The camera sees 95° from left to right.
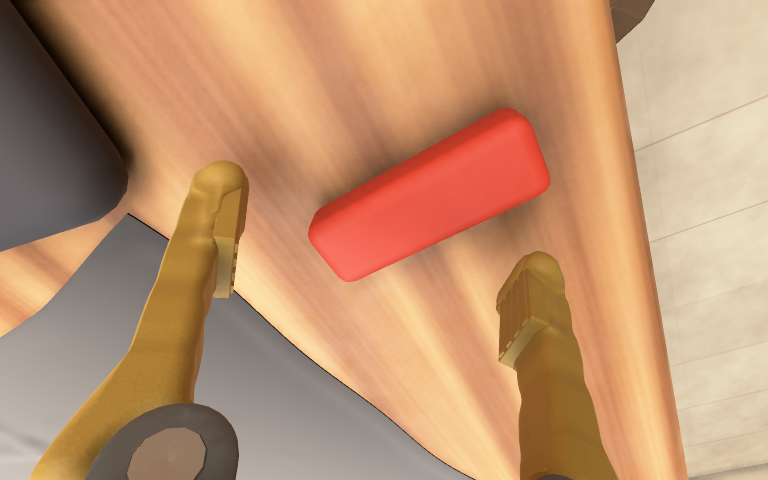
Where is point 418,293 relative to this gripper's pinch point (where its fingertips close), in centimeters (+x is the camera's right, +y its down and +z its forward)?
(1.7, 2.7, 4.3)

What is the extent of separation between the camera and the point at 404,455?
259mm

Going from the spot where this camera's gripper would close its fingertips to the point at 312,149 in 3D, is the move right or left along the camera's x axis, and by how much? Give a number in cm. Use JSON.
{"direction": "left", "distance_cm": 2.8}

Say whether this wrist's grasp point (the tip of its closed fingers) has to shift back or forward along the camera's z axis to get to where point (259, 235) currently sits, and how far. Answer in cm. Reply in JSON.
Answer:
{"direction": "forward", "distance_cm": 2.7}

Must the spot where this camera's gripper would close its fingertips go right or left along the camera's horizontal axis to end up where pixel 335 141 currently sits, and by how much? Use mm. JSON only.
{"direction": "left", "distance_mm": 19}

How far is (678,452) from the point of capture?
25.2 cm

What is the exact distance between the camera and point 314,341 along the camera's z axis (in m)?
0.199

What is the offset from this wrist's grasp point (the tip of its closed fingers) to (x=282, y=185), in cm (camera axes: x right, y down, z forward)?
(-4.3, -2.3, 1.4)

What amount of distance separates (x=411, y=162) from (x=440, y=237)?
3.0 centimetres

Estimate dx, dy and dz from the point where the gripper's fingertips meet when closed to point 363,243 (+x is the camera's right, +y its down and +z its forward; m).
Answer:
(-0.008, 0.002, -0.001)

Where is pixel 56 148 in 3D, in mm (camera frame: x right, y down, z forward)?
(-103, -29, 112)

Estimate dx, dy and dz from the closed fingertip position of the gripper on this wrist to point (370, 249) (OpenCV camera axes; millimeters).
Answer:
(-5, 4, 1)

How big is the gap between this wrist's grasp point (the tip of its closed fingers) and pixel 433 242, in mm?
19

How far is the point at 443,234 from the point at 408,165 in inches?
1.13

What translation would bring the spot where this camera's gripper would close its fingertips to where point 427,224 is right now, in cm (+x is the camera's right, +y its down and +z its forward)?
(1.6, -0.5, -0.6)

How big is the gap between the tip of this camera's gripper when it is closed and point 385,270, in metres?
0.039

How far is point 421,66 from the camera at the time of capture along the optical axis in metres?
0.124

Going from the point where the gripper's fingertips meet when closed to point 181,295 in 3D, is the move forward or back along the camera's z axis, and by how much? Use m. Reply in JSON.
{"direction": "back", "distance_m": 0.061}

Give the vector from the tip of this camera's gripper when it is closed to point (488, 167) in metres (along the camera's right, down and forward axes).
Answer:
(0.035, -0.024, -0.018)

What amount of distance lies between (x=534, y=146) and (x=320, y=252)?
8.5cm
